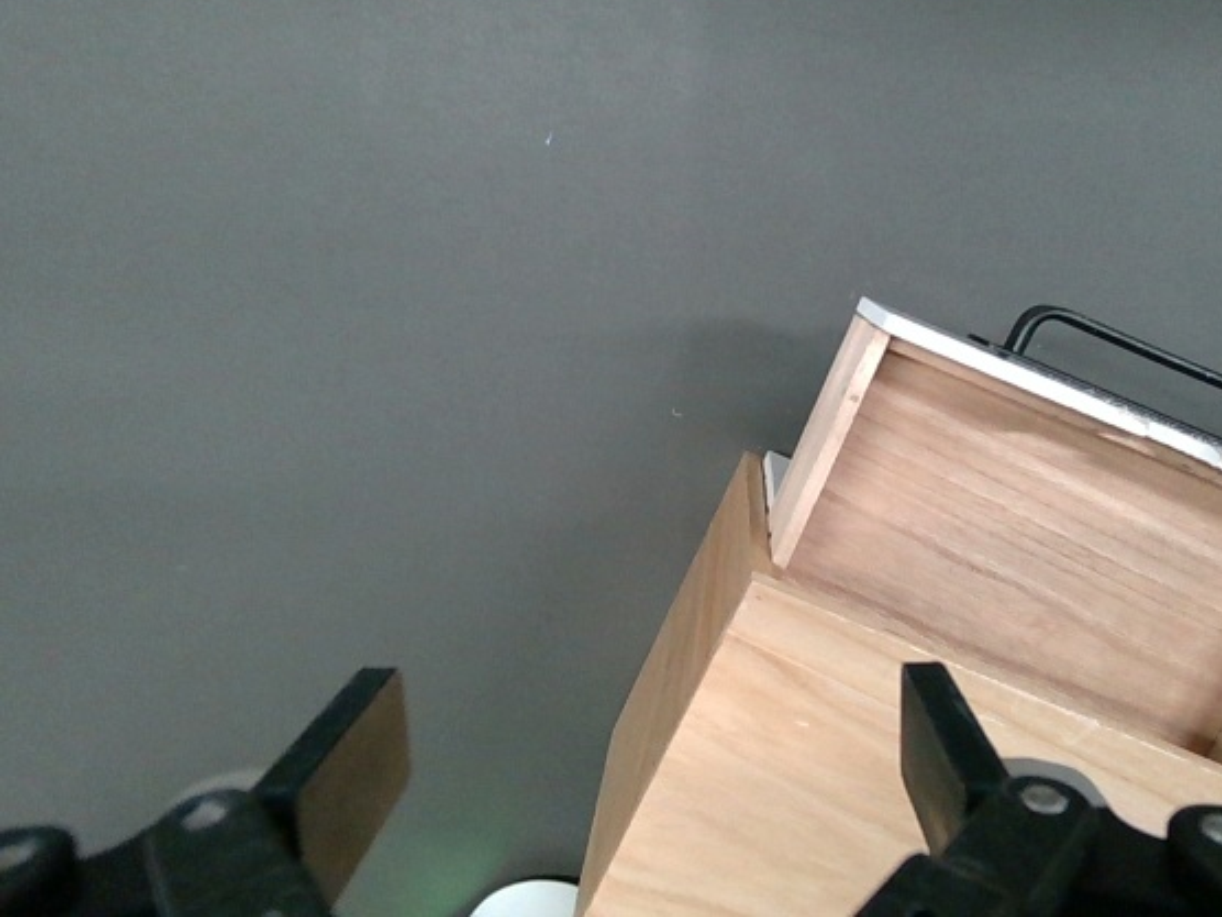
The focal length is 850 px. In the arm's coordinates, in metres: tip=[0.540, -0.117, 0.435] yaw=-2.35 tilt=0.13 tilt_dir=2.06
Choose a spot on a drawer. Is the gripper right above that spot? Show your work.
Drawer: pixel (1053, 546)
Going straight down, the gripper lands at: (720, 351)
Gap right in the picture ≈ 0.193 m
Gap up in the picture ≈ -0.095 m
Picture right, in the arm's axes = (cos(yaw), sin(yaw)) = (cos(-2.35), sin(-2.35)) = (-0.703, -0.711)
Picture up, in the arm's axes = (-sin(yaw), cos(yaw)) = (0.711, -0.703)
Move = gap right × picture right + gap up × picture up = 0.193 × (-0.703, -0.711) + (-0.095) × (0.711, -0.703) = (-0.203, -0.070) m
New position = tip + move = (0.540, -0.117) + (-0.203, -0.070) = (0.337, -0.187) m
Distance to move = √((-0.203)² + (-0.070)²) = 0.215 m
Lined up (within 0.02 m)? 0.215 ≥ 0.02, so no
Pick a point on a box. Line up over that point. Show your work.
Box: pixel (880, 783)
Going straight down, the gripper lands at: (720, 351)
Gap right in the picture ≈ 0.084 m
Gap up in the picture ≈ -0.192 m
Picture right, in the arm's axes = (cos(yaw), sin(yaw)) = (cos(-2.35), sin(-2.35)) = (-0.703, -0.711)
Picture up, in the arm's axes = (-sin(yaw), cos(yaw)) = (0.711, -0.703)
Move = gap right × picture right + gap up × picture up = 0.084 × (-0.703, -0.711) + (-0.192) × (0.711, -0.703) = (-0.196, 0.075) m
New position = tip + move = (0.540, -0.117) + (-0.196, 0.075) = (0.344, -0.042) m
Distance to move = √((-0.196)² + 0.075²) = 0.210 m
Lined up to begin with (within 0.02 m)? 0.210 ≥ 0.02, so no
